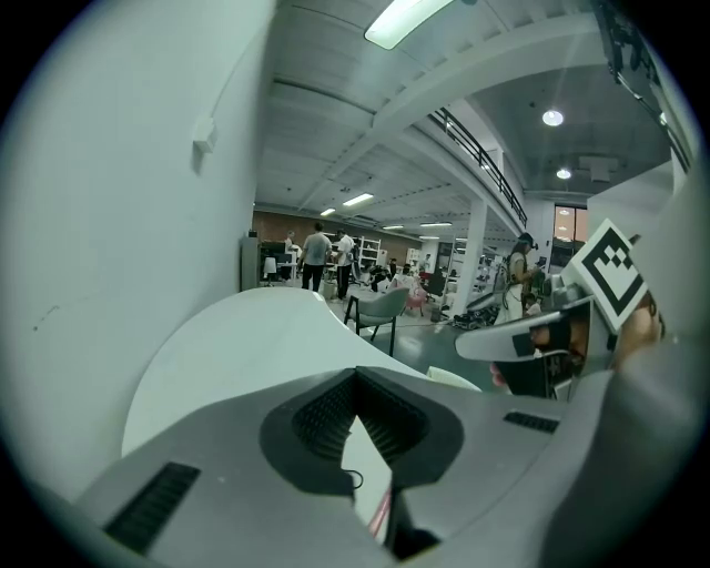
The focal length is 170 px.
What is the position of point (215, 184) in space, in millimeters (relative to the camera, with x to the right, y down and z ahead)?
(-603, -451, 547)

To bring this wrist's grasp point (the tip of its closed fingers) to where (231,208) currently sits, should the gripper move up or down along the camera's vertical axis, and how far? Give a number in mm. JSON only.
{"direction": "up", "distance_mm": 559}

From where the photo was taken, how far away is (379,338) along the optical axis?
6.737 feet

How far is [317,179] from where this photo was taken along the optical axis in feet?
11.319

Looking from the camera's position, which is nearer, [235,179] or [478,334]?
[478,334]

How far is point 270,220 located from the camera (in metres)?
4.794

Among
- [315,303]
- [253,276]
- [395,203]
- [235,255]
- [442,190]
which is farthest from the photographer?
[395,203]

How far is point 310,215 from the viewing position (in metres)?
5.156

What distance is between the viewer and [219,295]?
78.0 cm

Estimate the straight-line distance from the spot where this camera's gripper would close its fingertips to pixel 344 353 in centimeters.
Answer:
33.9

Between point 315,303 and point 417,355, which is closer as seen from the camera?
point 315,303

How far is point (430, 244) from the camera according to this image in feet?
17.554

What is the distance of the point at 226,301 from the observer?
0.617 meters

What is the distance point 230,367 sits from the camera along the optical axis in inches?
11.25

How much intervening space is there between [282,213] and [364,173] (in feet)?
10.096

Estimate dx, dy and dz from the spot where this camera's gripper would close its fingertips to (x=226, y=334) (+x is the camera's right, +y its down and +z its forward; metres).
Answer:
(-0.360, 0.079, 0.286)

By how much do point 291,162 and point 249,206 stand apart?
5.978ft

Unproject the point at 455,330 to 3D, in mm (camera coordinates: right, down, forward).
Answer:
(1792, 756, 2636)

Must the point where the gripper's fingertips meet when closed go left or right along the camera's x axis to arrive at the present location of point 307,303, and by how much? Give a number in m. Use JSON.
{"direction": "left", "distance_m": 0.217}

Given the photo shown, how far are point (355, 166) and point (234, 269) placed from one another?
283.7cm

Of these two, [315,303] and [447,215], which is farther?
[447,215]

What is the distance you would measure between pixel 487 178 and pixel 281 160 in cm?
391.3

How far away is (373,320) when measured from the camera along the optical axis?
4.665 feet

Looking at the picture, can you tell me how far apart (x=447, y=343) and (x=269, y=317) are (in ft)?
7.765

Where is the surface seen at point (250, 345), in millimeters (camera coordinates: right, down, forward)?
(-261, 149, 376)

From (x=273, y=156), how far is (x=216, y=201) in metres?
2.749

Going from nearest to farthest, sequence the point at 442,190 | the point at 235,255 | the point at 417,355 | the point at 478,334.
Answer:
the point at 478,334, the point at 235,255, the point at 417,355, the point at 442,190
